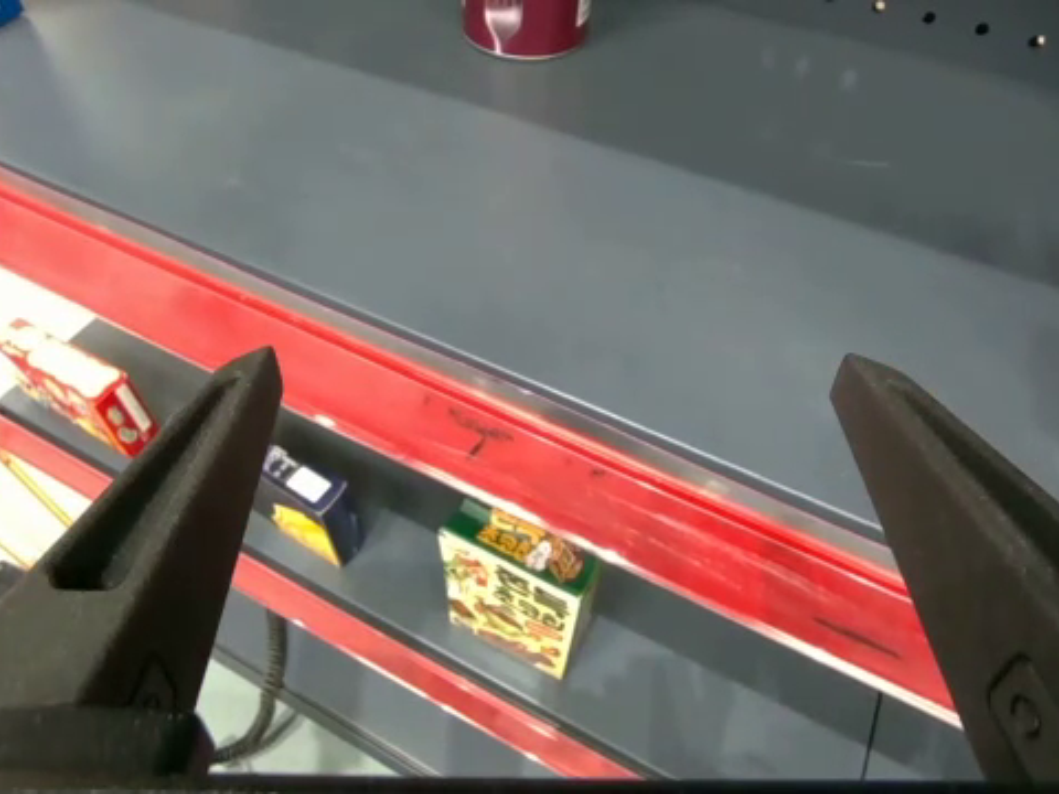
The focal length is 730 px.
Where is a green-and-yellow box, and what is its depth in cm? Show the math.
Position in the image: (519, 585)
Opposite edges: (440, 542), (585, 623)
Apparent span = √((585 − 440)² + (623 − 542)²) = 166 px
Actual span ≈ 11.2 cm
Distance = focal length × actual span ÷ apparent span = 730 × 11.2 ÷ 166 = 49.3 cm
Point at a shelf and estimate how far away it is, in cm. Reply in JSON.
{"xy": [691, 243], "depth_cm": 28.9}
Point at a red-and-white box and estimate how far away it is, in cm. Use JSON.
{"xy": [73, 387], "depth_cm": 63.1}
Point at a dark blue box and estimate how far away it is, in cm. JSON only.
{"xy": [312, 503], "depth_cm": 55.9}
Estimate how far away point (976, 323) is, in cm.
26.9
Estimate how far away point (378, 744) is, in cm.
88.9
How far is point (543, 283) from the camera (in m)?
0.274
